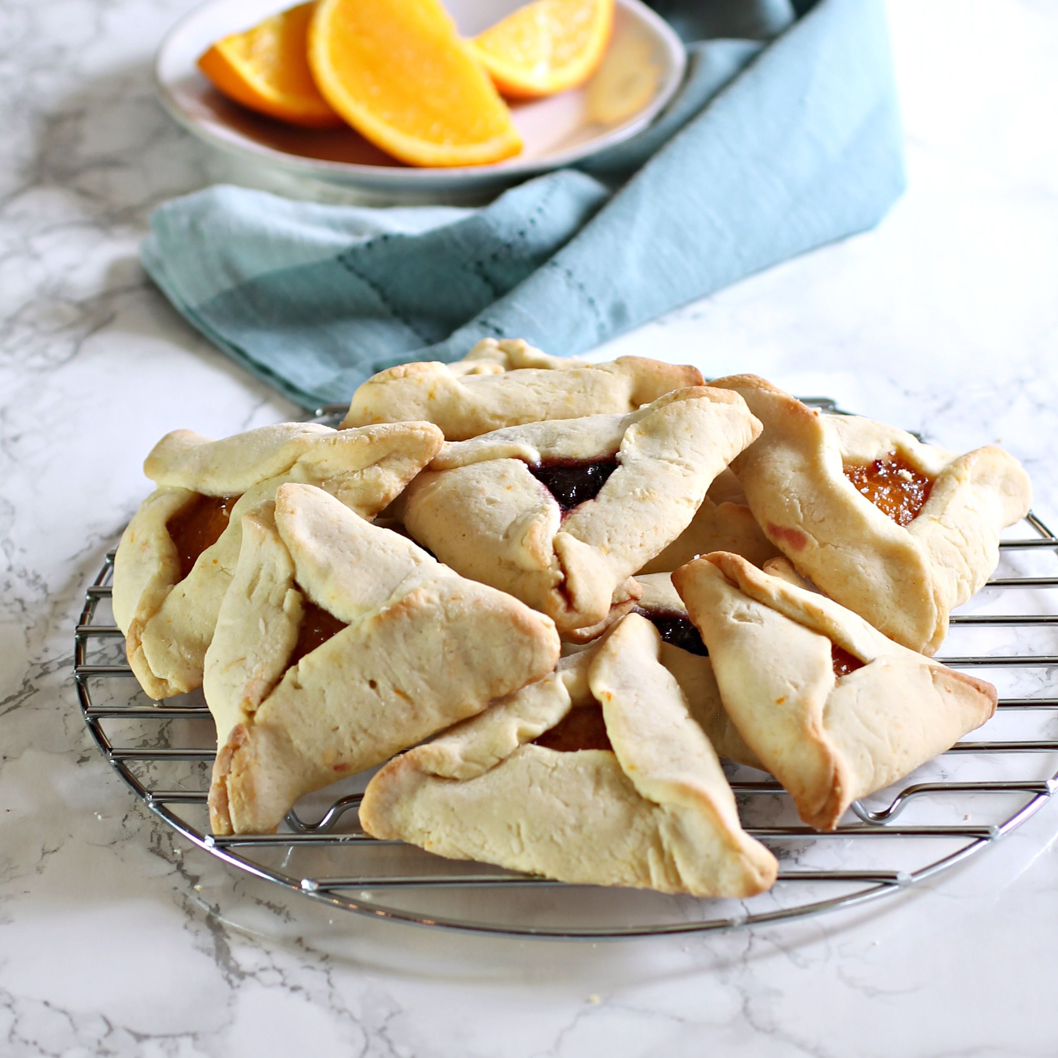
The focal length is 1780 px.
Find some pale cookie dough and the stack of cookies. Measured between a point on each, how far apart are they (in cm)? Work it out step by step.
Pale cookie dough: at (579, 789), depth ~ 33.6 cm
Stack of cookies: at (564, 613), depth ~ 35.8 cm
Offset in the image plane ~ 3.3 cm
Depth offset = 35.8 - 33.6 = 2.2 cm
Distance = sqrt(offset in the image plane**2 + depth offset**2) = sqrt(3.3**2 + 2.2**2) = 4.0 cm
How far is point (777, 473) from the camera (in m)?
0.40
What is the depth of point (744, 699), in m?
0.35
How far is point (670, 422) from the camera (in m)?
0.39
